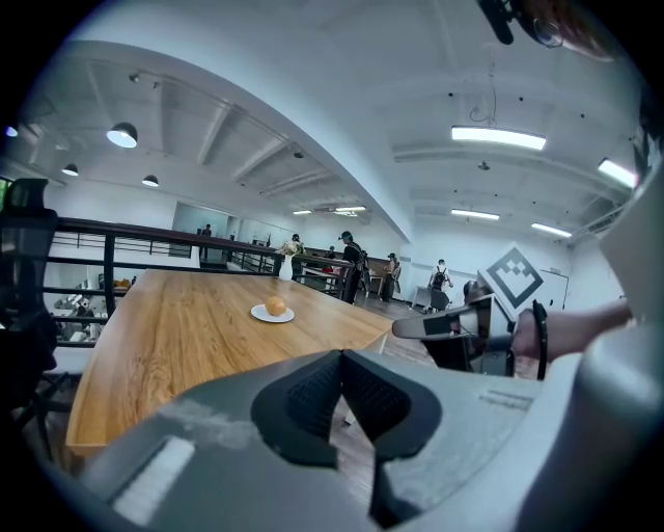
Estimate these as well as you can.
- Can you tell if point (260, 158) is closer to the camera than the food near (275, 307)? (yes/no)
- No.
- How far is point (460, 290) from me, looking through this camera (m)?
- Somewhere near 3.97 metres.
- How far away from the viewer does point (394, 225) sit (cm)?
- I'd estimate 359 centimetres.
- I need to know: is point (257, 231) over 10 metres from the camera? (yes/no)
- No.
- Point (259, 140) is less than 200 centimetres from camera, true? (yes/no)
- No.
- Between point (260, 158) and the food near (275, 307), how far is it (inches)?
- Somewhere around 194 inches.
